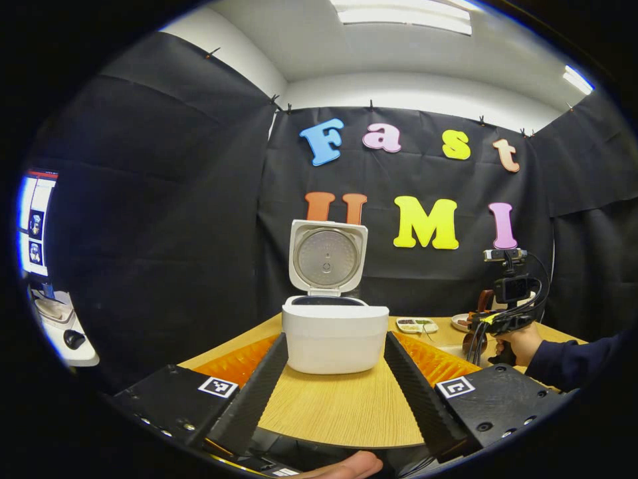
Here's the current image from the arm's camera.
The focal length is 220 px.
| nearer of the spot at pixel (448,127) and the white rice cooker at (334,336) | white rice cooker at (334,336) |
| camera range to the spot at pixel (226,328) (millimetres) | 870 |
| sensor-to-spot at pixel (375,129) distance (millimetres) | 1043 |
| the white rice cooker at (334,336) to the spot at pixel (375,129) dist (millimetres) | 1190 |
